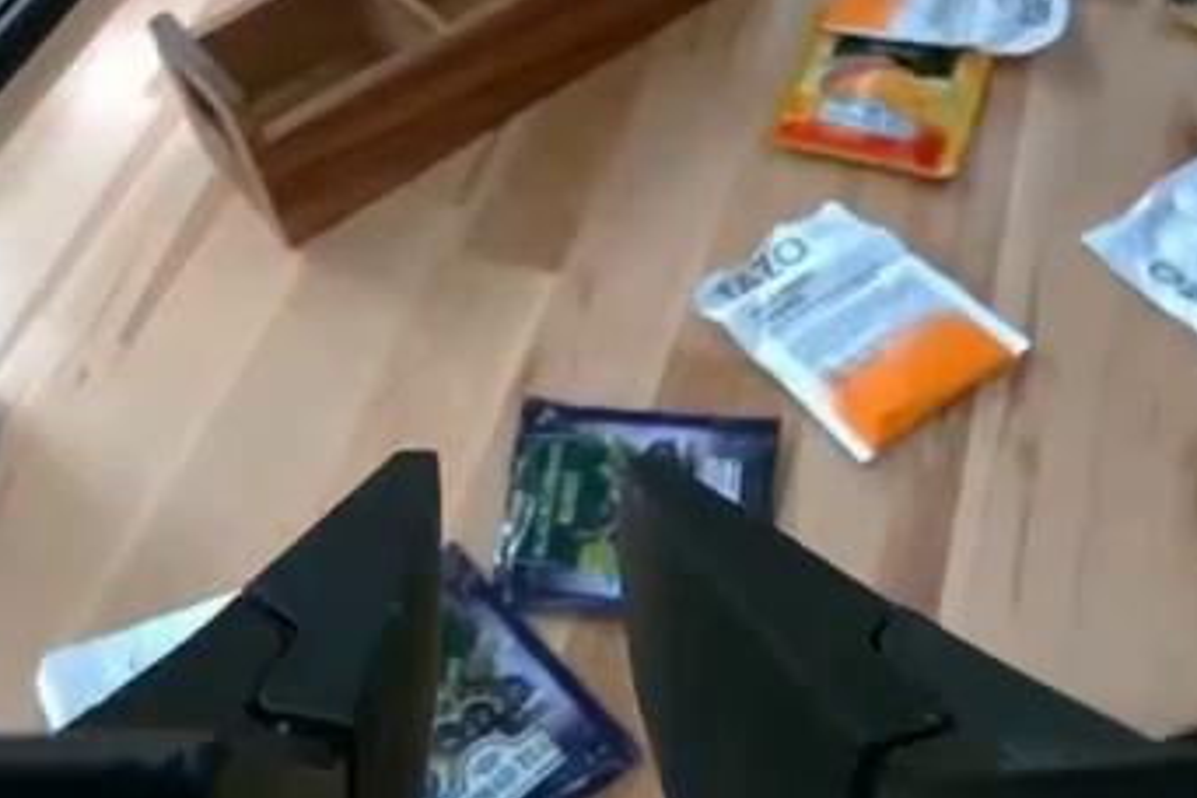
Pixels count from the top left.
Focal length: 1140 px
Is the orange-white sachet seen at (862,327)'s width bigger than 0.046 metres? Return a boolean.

True

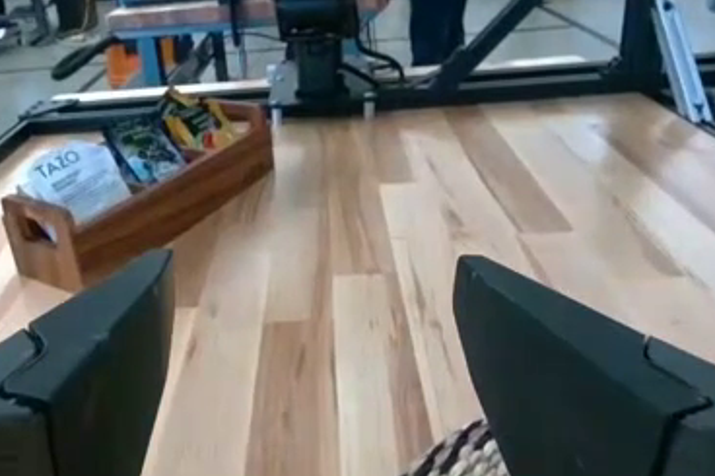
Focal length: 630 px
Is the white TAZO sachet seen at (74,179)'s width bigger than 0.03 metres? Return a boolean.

True

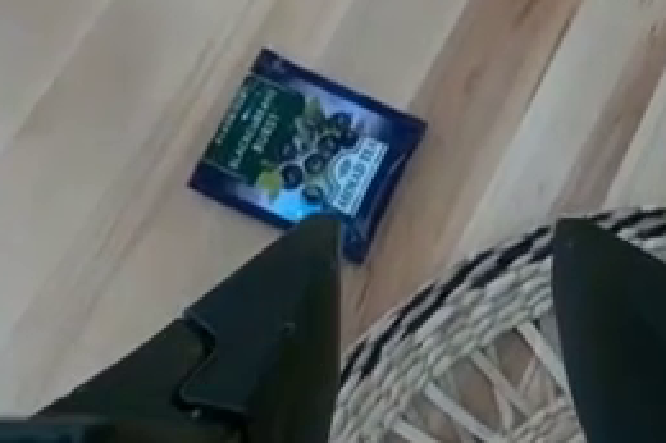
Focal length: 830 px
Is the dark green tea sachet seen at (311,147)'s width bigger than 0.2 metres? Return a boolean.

False

